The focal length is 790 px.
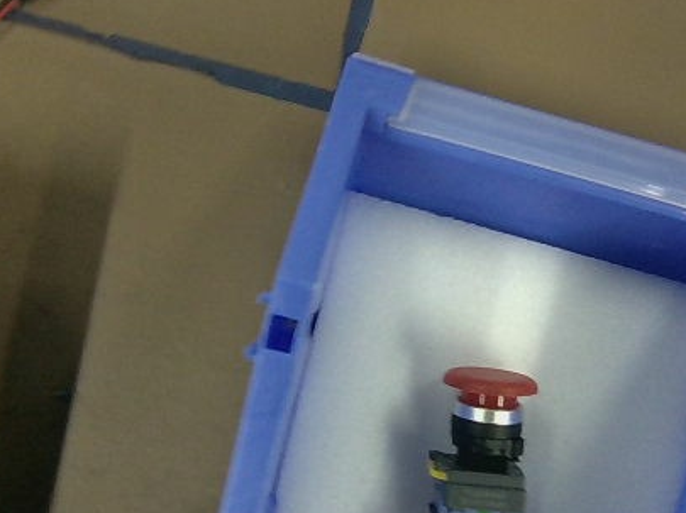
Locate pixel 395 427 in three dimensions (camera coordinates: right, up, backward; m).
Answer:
(0.023, -0.074, -0.335)

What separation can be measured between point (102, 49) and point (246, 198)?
0.092 m

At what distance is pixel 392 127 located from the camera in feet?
0.986

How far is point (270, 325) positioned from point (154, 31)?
20.0 centimetres

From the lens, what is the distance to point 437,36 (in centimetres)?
37.3

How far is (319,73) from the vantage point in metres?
0.372

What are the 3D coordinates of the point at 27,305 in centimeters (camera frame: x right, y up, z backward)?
(-14.2, -2.3, -36.5)

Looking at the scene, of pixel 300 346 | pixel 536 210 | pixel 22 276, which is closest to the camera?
pixel 300 346

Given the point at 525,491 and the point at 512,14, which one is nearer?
the point at 525,491

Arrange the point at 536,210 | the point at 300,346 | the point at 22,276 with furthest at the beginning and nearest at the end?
1. the point at 22,276
2. the point at 536,210
3. the point at 300,346

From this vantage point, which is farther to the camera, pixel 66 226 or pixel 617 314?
pixel 66 226

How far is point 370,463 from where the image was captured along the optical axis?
1.095 feet

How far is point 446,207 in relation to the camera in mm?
333

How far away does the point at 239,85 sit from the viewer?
0.371 m

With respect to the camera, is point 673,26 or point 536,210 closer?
point 536,210

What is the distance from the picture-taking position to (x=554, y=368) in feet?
1.104

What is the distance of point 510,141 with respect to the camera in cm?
30.7

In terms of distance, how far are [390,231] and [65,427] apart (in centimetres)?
17.4

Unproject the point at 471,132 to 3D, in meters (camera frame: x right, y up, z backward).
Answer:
(0.050, 0.048, -0.307)

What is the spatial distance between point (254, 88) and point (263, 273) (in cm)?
8.4

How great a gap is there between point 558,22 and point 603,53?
0.026 meters

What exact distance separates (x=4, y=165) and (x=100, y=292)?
71 millimetres

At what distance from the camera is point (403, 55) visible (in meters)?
0.372
